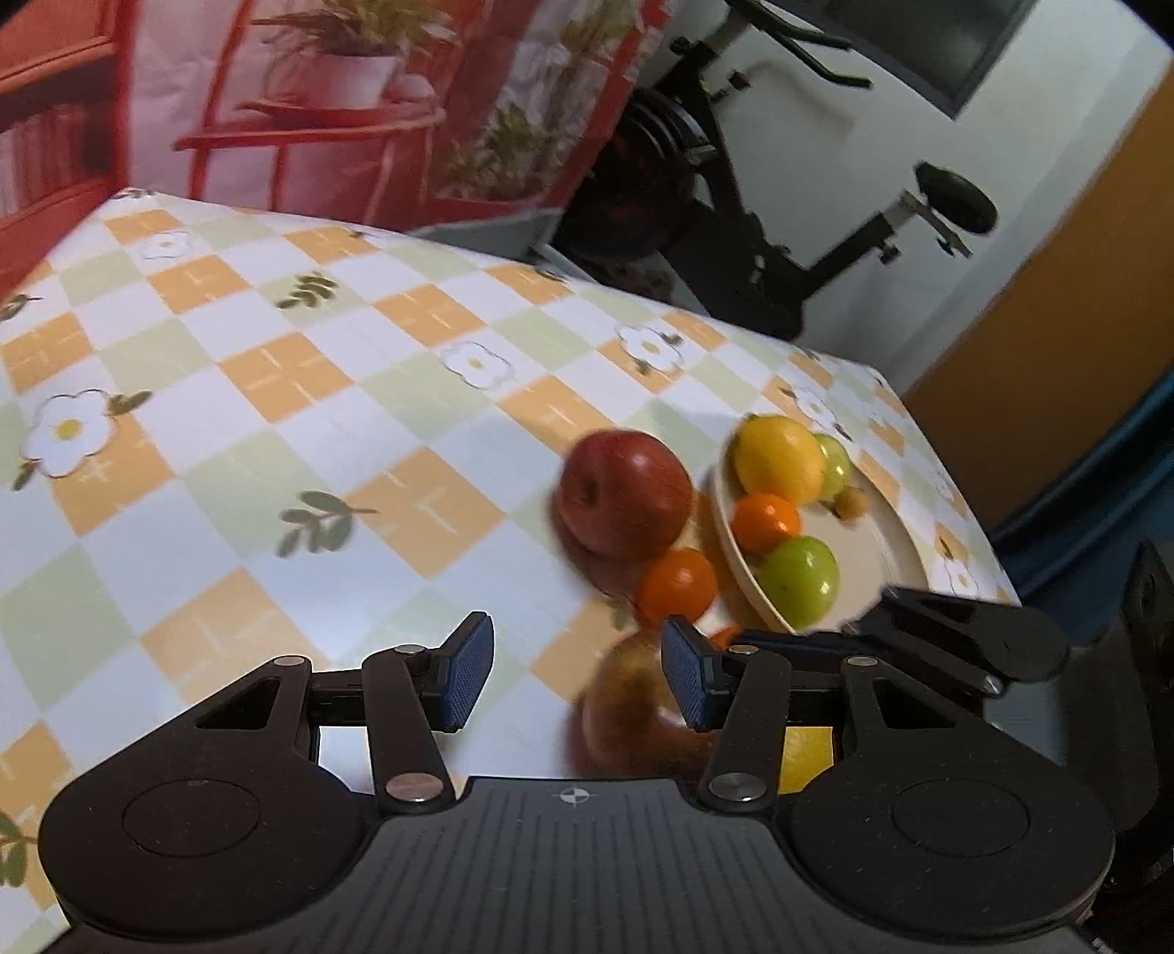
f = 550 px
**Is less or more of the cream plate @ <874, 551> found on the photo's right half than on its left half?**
more

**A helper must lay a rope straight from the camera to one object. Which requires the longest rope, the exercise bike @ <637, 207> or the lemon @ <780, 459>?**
the exercise bike

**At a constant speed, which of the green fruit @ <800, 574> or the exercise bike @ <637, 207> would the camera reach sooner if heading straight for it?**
the green fruit

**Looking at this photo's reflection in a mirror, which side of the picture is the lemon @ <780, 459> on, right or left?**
left

